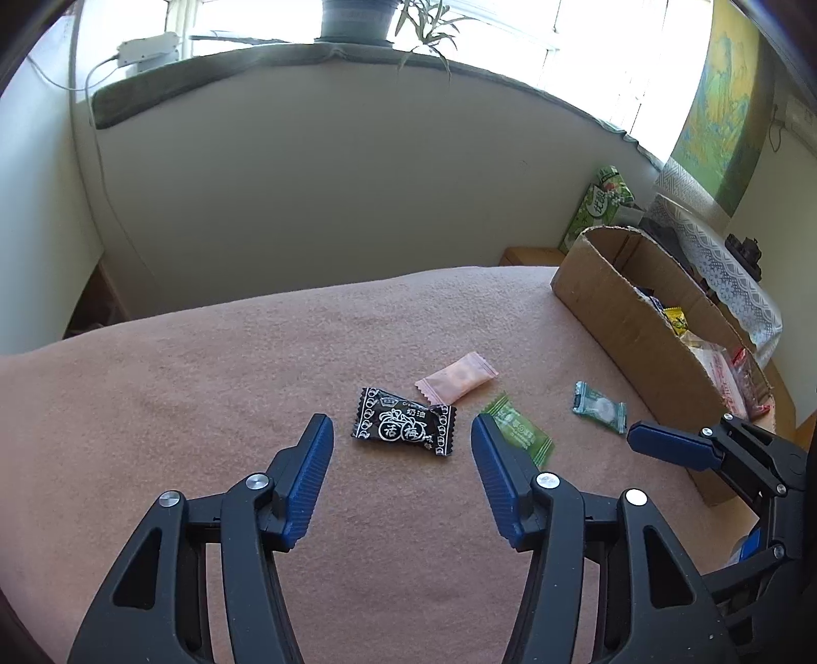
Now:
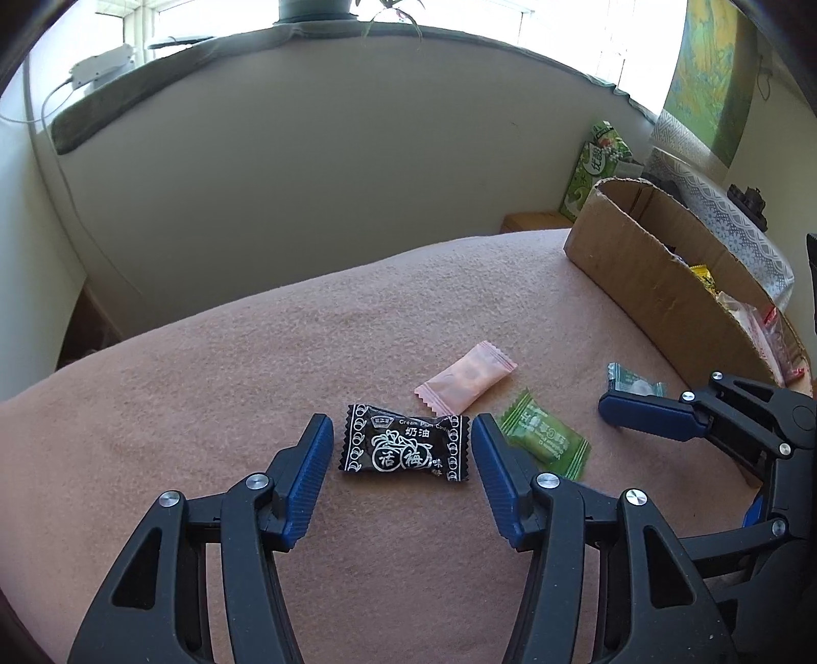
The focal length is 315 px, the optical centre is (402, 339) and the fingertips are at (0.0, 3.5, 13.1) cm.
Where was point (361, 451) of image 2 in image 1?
[370, 423]
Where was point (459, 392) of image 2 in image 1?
[450, 388]
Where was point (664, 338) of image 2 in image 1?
[629, 366]
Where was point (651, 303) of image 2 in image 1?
[619, 335]
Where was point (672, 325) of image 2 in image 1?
[636, 355]
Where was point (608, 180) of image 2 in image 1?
[597, 227]
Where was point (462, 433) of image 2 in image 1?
[450, 420]
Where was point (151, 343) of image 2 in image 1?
[187, 320]
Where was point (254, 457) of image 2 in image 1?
[280, 422]
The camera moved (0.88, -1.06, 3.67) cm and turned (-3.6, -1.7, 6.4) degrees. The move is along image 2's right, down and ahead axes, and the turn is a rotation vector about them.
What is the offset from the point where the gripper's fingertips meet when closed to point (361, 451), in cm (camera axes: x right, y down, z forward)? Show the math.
Same point in image 1: (370, 423)
Lens distortion: small
Without the rotation = (370, 423) rotated by (3.6, 1.7, -6.4) degrees = (388, 404)
Disparity in y = 404 - 451 = -47 px
Pixels from centre = 404 - 339 = 65 px
Depth = (focal length × move down - pixels from centre × move ahead) / disparity = (315 × (-1.06) - 65 × 3.67) / (-47) = (-333.9 - 238.55) / (-47) = -572.45 / (-47) = 12.2 cm
Right of the camera ≈ -1.7 cm
Down from the camera ≈ 4.6 cm
From the fingertips = (right, down, depth) - fingertips = (-1.7, 4.6, 12.2) - (0.0, 3.5, 13.1) = (-1.7, 1.1, -0.9) cm
Between the fingers? yes
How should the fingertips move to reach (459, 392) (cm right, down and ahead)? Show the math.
Same point in image 1: (450, 388)
Lens distortion: small
Without the rotation = (450, 388) rotated by (3.6, 1.7, -6.4) degrees = (463, 362)
Disparity in y = 362 - 392 = -30 px
Pixels from centre = 362 - 339 = 23 px
Depth = (focal length × move down - pixels from centre × move ahead) / disparity = (315 × (-1.06) - 23 × 3.67) / (-30) = (-333.9 - 84.41) / (-30) = -418.31 / (-30) = 13.9 cm
Right of the camera = (x - centre x) × depth / focal length = (459 - 402) × 13.9 / 315 = 2.5 cm
Down from the camera = (y - centre y) × depth / focal length = (392 - 339) × 13.9 / 315 = 2.3 cm
From the fingertips = (right, down, depth) - fingertips = (2.5, 2.3, 13.9) - (0.0, 3.5, 13.1) = (2.5, -1.2, 0.8) cm
Between the fingers? maybe
